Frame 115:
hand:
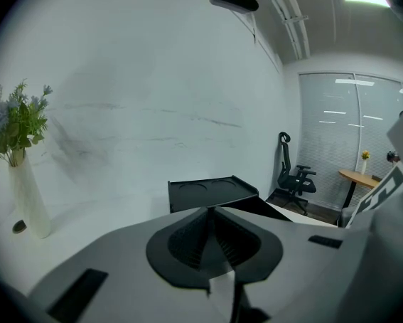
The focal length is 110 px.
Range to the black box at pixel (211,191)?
11.2 inches.

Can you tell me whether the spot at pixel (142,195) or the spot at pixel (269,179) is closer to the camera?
The spot at pixel (142,195).

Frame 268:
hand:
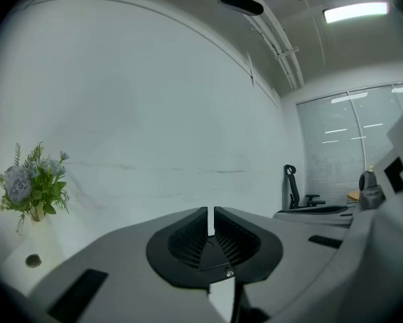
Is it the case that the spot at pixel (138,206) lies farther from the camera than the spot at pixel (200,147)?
No.

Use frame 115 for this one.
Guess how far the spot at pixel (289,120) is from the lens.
61.6 inches.

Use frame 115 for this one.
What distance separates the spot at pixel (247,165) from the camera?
33.0 inches.

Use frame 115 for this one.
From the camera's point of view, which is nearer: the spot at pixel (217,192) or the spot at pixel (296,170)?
The spot at pixel (217,192).

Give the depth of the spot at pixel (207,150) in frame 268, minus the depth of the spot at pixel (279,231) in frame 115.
18.8 inches.

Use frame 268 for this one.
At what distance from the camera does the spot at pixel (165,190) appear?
15.9 inches.

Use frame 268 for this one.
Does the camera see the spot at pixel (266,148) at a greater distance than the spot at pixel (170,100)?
Yes.

